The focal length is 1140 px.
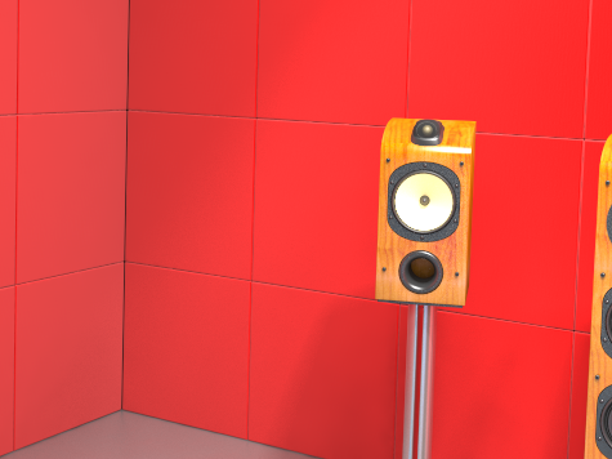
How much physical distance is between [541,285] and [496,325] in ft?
0.57

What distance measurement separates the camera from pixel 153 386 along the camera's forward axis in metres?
3.76

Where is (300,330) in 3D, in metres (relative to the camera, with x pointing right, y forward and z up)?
(-0.02, 3.45, -0.30)

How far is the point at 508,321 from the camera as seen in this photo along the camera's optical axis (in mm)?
3112

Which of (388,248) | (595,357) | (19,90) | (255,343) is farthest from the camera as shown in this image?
(255,343)

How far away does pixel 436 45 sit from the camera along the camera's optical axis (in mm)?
3118

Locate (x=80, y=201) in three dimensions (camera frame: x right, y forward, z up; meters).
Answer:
(-0.70, 3.54, 0.09)

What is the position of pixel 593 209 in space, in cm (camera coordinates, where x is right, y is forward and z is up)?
(73, 296, 5)

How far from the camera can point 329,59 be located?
3.29 metres

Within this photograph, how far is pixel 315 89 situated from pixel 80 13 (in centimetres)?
77

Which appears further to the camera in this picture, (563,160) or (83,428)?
(83,428)

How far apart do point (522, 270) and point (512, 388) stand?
0.32 meters

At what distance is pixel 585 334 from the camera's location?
301 centimetres

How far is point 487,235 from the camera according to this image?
311 centimetres

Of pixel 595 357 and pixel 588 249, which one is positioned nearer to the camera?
pixel 595 357

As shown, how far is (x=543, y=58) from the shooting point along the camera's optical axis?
117 inches

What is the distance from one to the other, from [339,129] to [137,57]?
0.78 m

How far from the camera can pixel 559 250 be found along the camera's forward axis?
119 inches

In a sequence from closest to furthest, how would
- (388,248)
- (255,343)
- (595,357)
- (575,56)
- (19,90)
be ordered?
1. (595,357)
2. (388,248)
3. (575,56)
4. (19,90)
5. (255,343)

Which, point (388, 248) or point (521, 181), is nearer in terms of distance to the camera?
point (388, 248)

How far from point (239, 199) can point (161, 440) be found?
0.78 m

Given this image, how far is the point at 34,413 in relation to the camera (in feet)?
11.4

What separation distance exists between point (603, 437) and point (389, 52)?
4.12 feet
